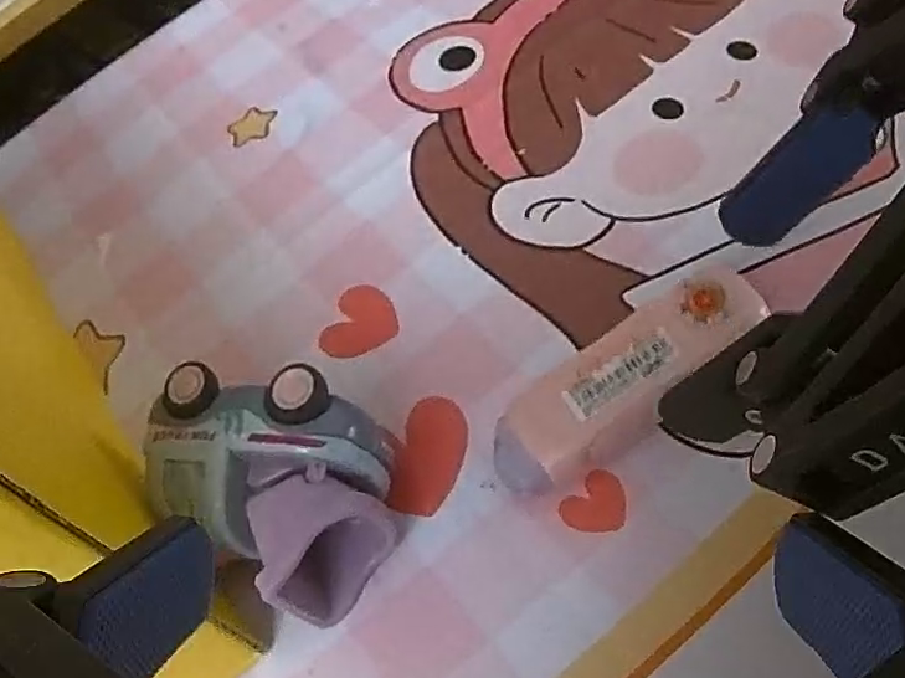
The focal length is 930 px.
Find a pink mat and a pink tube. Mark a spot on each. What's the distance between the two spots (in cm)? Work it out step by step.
Pink mat: pixel (296, 4), depth ≈ 37.5 cm
Pink tube: pixel (633, 368), depth ≈ 21.7 cm
Gap across the image ≈ 18.5 cm
Depth gap = 37.5 − 21.7 = 15.8 cm
Total distance = √(gap across the image² + depth gap²) = √(18.5² + 15.8²) = 24.3 cm
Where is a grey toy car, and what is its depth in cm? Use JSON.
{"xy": [257, 452], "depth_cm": 20.2}
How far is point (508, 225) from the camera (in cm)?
27.5
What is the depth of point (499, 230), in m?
0.275
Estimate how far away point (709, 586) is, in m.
0.199
